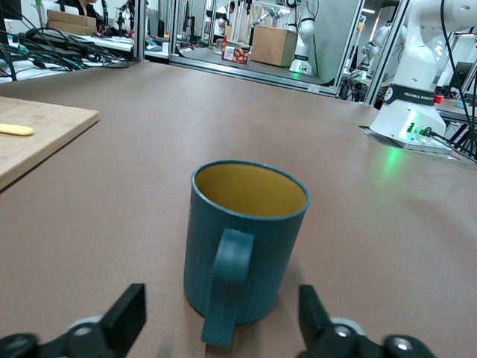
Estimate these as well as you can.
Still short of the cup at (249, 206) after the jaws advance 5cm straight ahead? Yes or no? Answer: Yes.
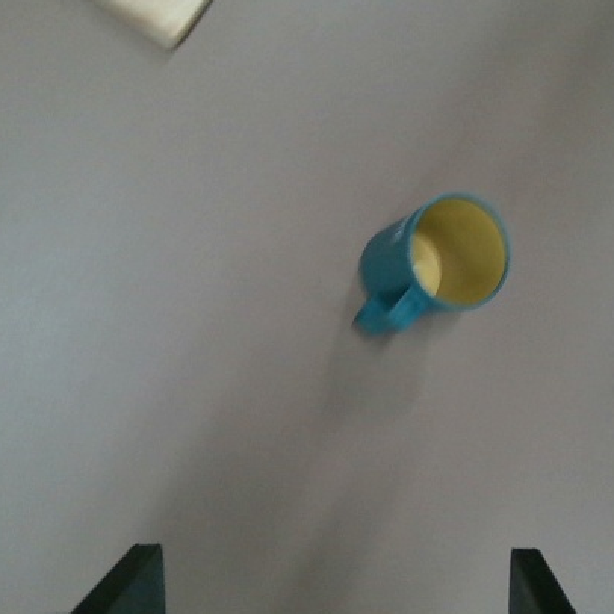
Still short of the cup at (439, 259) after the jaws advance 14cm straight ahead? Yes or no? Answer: Yes.
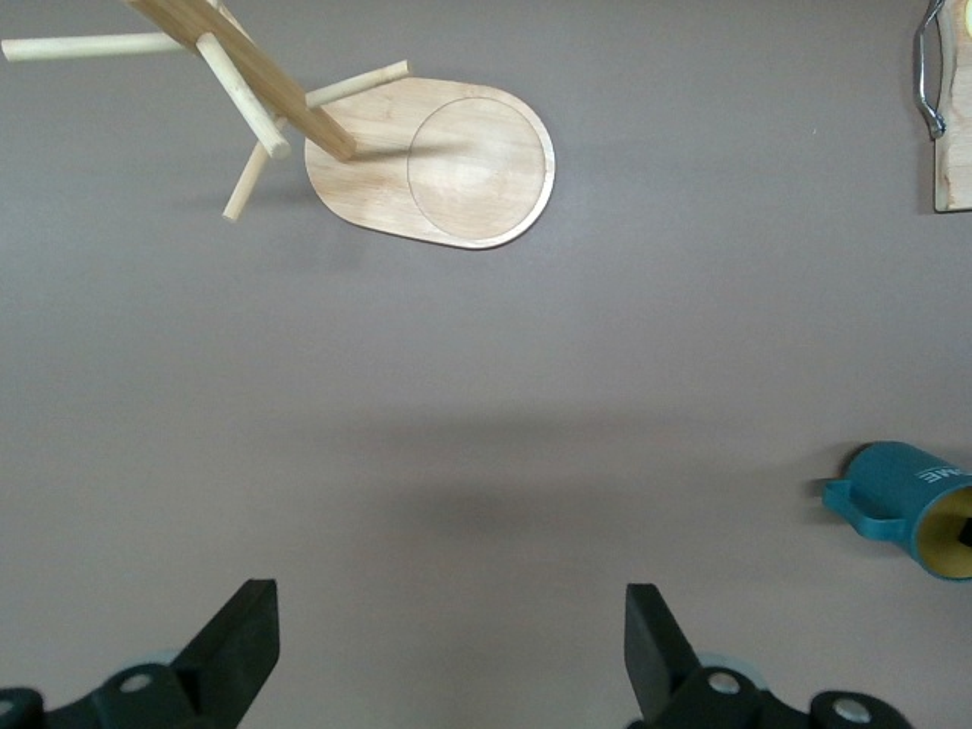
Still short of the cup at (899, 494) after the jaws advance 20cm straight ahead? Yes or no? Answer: Yes.
